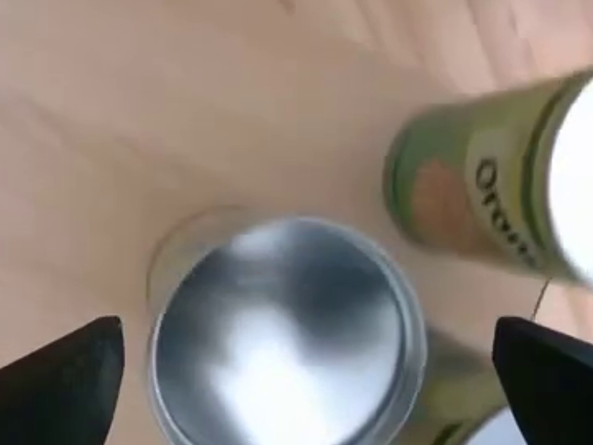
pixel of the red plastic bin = Not in this picture
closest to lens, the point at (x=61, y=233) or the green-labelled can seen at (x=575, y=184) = The green-labelled can seen at (x=575, y=184)
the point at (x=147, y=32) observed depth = 20 centimeters
